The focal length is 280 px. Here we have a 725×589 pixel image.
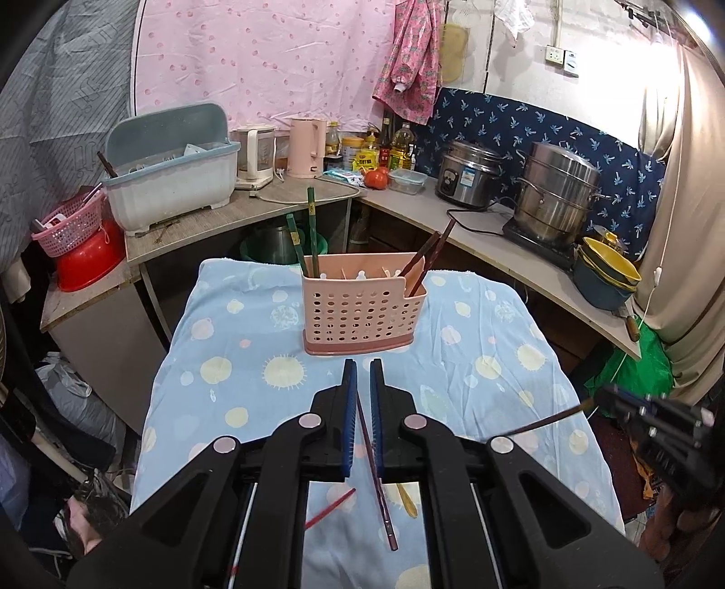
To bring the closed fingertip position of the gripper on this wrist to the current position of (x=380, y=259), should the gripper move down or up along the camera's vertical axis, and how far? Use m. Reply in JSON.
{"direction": "up", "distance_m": 0.088}

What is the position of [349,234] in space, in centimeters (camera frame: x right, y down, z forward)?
(-6.1, -26.0, 119.0)

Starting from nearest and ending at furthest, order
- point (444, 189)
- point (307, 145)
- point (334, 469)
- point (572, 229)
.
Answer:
1. point (334, 469)
2. point (572, 229)
3. point (307, 145)
4. point (444, 189)

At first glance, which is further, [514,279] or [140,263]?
[514,279]

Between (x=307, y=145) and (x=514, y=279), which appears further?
(x=307, y=145)

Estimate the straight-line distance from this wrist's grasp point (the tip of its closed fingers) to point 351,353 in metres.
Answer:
0.316

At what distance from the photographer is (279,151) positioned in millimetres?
1011

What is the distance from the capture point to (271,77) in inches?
30.25

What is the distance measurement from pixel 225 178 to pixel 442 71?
1230 mm

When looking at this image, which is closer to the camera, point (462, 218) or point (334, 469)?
point (334, 469)

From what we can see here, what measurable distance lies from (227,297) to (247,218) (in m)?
0.279

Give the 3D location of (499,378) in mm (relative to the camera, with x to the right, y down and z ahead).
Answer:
(231, 144, 418)

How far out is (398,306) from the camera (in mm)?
407

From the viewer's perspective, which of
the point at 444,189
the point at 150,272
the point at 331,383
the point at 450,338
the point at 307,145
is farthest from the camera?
the point at 444,189

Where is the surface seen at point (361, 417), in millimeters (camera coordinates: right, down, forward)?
(-2, 166, 350)

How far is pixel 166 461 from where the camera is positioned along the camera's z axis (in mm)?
240

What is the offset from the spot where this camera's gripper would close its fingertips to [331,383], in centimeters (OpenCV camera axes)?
(-4.7, 9.5, 26.1)

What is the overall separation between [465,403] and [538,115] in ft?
3.926

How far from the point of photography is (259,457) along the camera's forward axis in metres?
0.069

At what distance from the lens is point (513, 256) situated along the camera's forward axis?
763 millimetres

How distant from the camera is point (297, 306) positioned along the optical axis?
0.506 meters

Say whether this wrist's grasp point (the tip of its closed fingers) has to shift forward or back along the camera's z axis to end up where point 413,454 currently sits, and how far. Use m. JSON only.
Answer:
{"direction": "back", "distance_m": 0.060}

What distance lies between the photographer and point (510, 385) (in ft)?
1.331

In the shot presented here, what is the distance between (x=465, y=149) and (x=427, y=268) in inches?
30.32

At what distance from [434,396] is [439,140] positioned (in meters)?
1.316

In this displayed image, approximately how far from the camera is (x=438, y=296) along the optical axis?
566mm

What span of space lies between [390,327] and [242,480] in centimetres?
38.2
